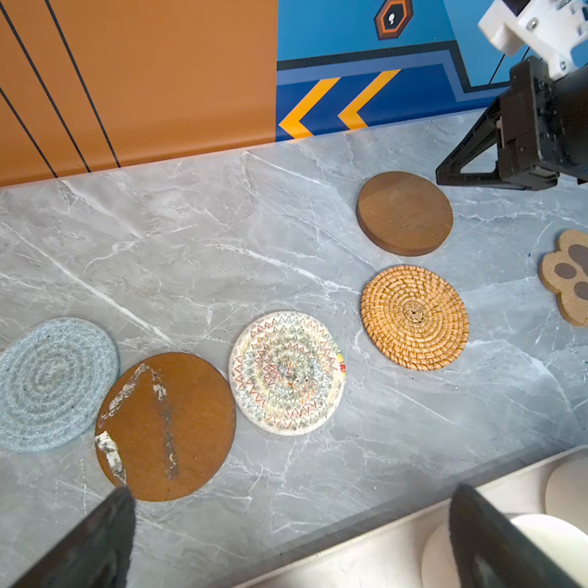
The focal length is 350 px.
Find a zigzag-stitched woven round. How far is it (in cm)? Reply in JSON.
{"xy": [287, 373], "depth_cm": 31.2}
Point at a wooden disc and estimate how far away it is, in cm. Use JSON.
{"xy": [404, 212], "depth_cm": 39.8}
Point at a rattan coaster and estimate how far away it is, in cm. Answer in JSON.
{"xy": [414, 317], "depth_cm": 34.7}
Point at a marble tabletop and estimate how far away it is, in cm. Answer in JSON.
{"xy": [185, 244], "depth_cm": 37.3}
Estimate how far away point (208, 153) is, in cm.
46.0
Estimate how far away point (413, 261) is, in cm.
38.2
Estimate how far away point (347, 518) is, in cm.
27.3
